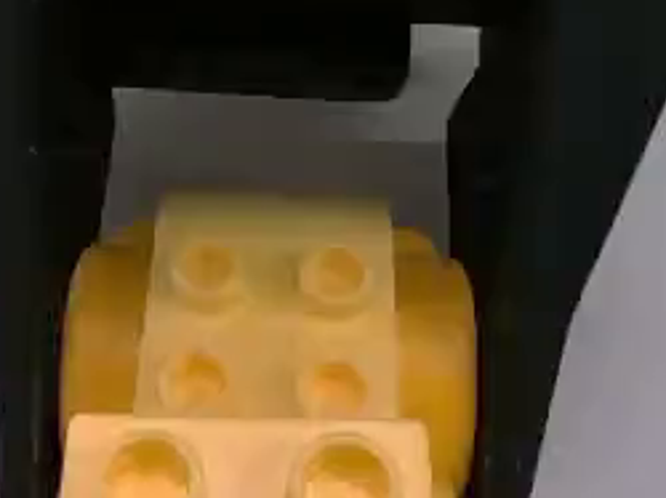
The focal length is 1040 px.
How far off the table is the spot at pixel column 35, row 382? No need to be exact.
It's 0.03 meters up.

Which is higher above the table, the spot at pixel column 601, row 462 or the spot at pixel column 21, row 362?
It's the spot at pixel column 21, row 362.

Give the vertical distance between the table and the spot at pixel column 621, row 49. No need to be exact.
Its height is 0.07 meters.

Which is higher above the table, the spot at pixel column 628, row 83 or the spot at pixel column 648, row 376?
The spot at pixel column 628, row 83 is higher.

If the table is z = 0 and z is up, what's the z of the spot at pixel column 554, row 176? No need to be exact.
Its height is 0.06 meters.

